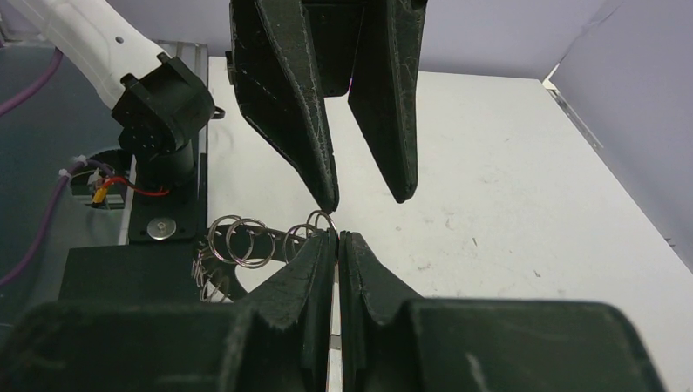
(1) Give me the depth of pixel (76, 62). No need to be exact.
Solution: approx. 14 inches
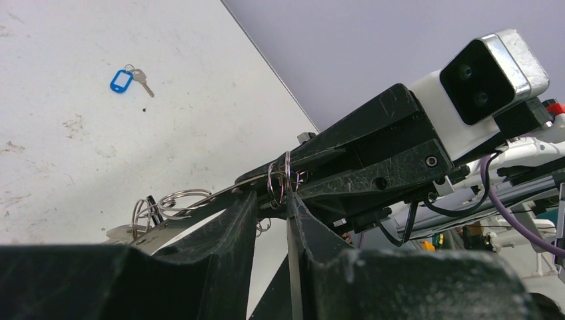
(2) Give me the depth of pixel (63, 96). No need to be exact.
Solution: approx. 15 inches
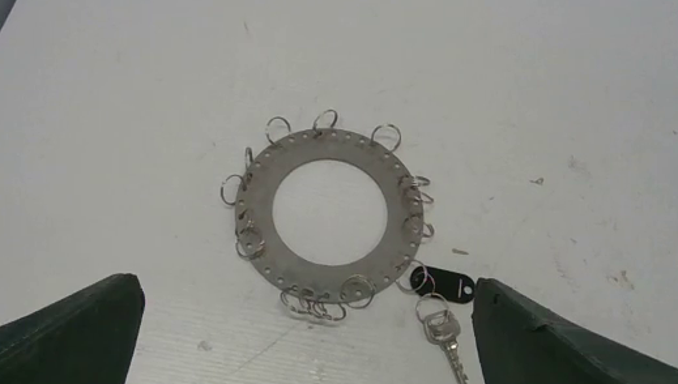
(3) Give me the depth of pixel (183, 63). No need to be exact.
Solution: approx. 18 inches
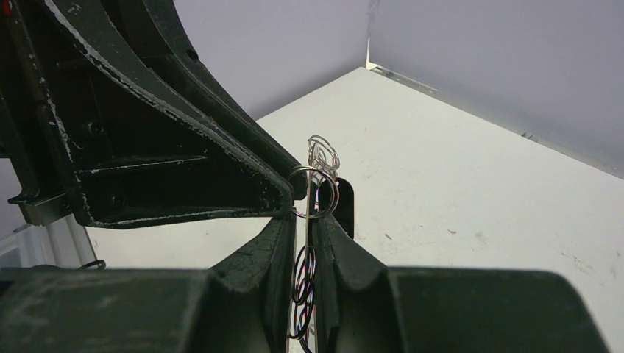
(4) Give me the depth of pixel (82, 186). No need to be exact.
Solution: approx. 5 inches
